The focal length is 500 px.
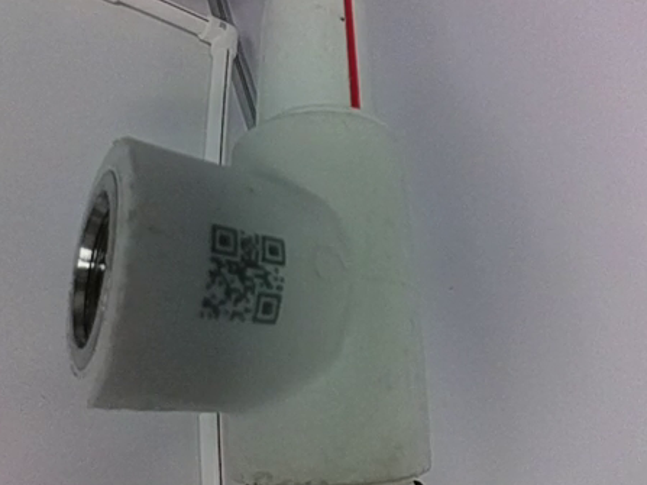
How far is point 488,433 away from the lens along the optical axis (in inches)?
15.81

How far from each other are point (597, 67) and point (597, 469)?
340 mm

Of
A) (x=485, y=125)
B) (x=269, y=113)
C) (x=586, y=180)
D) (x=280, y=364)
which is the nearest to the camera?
(x=280, y=364)

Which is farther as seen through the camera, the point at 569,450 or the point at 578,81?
the point at 578,81

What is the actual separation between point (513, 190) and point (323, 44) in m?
0.384

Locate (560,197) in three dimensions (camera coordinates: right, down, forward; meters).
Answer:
(0.209, -0.040, 0.405)

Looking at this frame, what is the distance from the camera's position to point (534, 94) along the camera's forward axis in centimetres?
42.3

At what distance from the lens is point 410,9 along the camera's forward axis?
0.483 meters

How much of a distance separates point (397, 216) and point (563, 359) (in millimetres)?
348

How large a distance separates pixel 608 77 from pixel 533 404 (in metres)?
0.293

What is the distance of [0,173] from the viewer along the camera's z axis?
38.4 cm

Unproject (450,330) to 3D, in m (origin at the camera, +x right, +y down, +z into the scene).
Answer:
(0.119, 0.082, 0.450)

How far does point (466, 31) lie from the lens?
45.2 centimetres

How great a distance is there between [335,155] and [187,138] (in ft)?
1.633

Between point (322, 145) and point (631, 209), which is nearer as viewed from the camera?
point (322, 145)

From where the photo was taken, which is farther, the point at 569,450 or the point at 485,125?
the point at 485,125

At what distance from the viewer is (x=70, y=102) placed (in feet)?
1.475

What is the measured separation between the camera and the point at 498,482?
379mm

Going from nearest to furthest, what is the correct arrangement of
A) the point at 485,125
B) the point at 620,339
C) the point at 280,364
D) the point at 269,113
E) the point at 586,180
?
the point at 280,364
the point at 269,113
the point at 620,339
the point at 586,180
the point at 485,125

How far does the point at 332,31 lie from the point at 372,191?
0.119 ft

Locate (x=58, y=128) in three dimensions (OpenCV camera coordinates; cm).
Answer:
(-26.0, -11.3, 43.5)

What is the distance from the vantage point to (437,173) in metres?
0.486

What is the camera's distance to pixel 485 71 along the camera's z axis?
44.9 cm
